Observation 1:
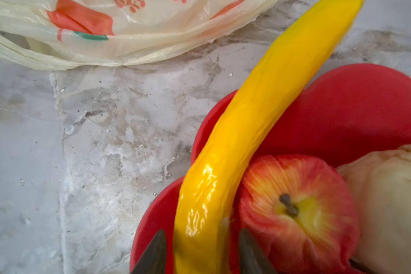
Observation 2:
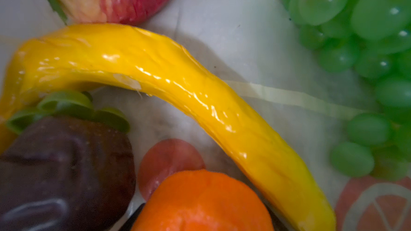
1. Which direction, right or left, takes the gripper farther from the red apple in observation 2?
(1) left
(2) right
(2) right
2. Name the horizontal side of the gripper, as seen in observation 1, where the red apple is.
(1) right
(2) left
(1) right
